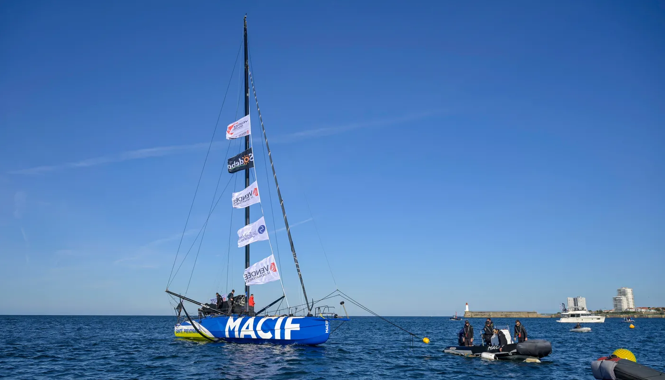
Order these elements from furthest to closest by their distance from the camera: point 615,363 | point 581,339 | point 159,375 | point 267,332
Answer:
point 581,339, point 267,332, point 159,375, point 615,363

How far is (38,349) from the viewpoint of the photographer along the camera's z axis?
32.6 meters

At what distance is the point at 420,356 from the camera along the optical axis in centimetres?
2977

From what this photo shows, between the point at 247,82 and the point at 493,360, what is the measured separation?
27738mm

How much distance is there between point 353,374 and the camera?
21985 mm

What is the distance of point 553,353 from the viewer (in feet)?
108

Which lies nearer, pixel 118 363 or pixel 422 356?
pixel 118 363

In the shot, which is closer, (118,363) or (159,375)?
(159,375)

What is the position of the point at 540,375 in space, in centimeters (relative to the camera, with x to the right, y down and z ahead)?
(1013, 901, 2196)

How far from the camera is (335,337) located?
51.3 meters

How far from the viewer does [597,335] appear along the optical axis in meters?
58.0

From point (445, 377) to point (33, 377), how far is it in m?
18.7

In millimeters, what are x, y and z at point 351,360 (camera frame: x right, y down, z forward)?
(1108, 10245, 27047)

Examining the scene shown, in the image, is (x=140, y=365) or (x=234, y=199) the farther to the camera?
(x=234, y=199)

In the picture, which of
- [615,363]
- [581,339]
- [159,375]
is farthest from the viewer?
[581,339]

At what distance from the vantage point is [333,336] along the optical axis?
53.3 m

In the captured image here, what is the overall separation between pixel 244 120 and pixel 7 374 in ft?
72.3

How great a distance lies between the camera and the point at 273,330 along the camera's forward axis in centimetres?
2932

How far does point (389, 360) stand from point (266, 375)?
10.6 m

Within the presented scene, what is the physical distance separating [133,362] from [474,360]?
780 inches

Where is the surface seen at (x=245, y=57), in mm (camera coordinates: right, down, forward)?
(-7508, -11409, 38776)

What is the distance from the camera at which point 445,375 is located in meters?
21.9

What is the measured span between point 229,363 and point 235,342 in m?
8.52
